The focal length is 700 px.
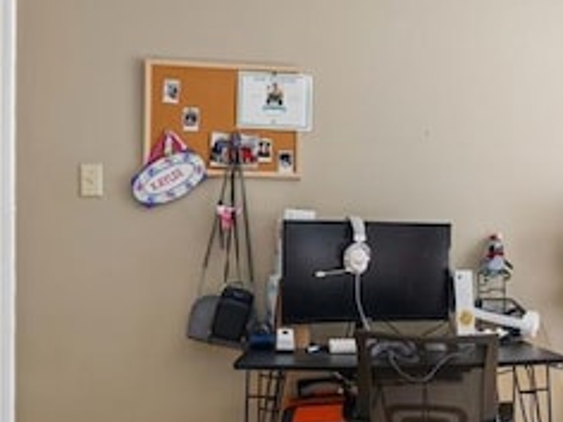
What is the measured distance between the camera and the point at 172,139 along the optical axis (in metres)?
2.83

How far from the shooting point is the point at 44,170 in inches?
113

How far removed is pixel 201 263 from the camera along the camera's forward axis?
9.25ft

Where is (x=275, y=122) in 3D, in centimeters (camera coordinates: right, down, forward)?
(0, -34, 283)

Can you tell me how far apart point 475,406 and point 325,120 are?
1.36 metres

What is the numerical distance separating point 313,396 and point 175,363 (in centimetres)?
57

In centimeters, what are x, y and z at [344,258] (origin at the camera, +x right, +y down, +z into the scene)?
(24, 18, 255)

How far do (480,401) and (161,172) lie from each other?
1526mm

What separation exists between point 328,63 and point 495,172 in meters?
0.82

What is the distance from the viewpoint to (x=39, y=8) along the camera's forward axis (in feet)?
9.60

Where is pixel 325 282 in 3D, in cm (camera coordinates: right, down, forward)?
(17, 27, 256)

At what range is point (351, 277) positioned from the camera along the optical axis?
2561mm

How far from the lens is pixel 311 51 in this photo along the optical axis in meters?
2.87

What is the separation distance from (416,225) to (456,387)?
806mm

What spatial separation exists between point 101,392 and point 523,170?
1.92 meters

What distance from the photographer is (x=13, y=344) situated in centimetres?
281

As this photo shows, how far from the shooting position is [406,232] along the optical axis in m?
2.59

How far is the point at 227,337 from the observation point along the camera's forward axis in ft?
8.68
